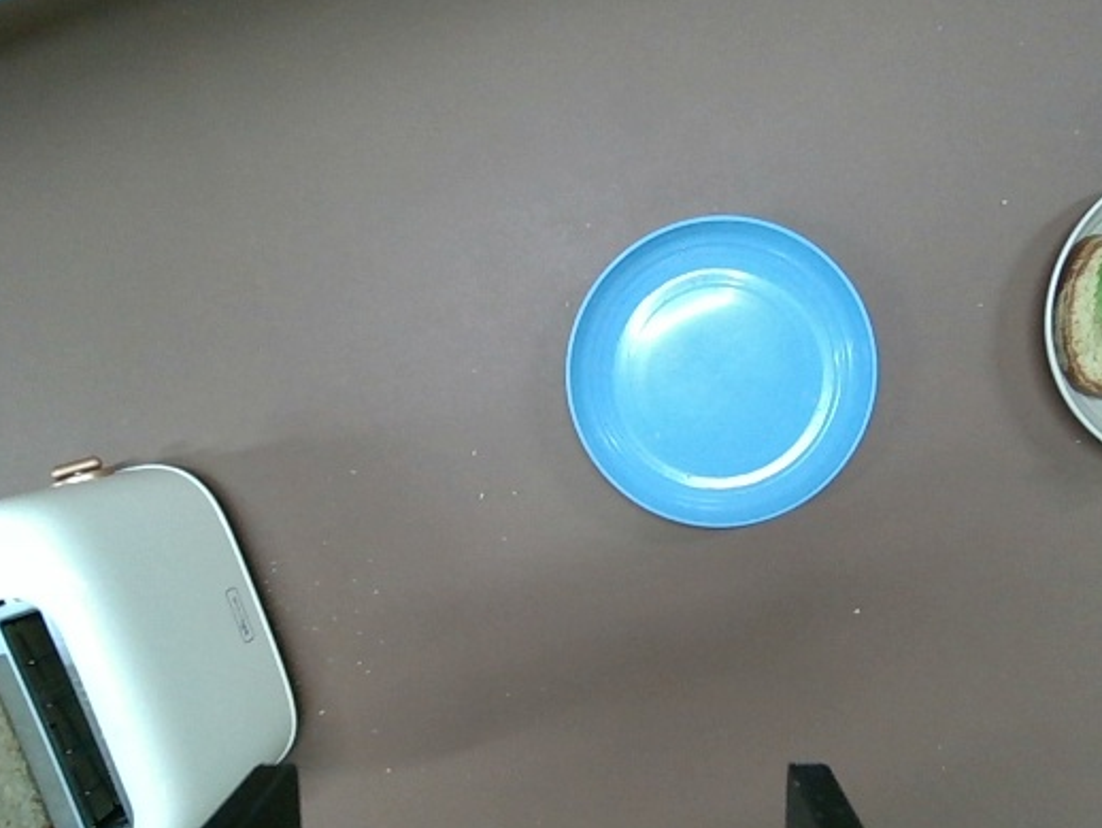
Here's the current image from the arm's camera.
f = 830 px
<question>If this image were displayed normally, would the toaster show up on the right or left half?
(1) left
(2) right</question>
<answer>1</answer>
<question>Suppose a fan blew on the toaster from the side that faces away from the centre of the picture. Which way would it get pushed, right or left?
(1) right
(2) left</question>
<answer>1</answer>
